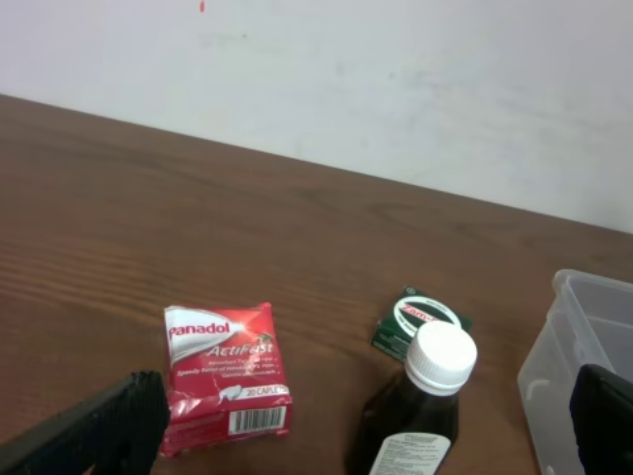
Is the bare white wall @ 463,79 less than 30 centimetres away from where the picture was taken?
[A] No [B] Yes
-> A
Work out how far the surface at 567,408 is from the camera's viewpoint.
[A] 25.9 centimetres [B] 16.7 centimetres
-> A
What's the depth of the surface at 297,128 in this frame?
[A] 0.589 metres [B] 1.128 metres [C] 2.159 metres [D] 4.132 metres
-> A
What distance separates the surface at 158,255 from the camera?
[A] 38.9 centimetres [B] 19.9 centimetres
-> A
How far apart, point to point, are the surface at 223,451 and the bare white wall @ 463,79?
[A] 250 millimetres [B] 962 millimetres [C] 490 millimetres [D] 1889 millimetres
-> C
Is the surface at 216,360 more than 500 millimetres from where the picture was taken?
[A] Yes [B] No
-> B
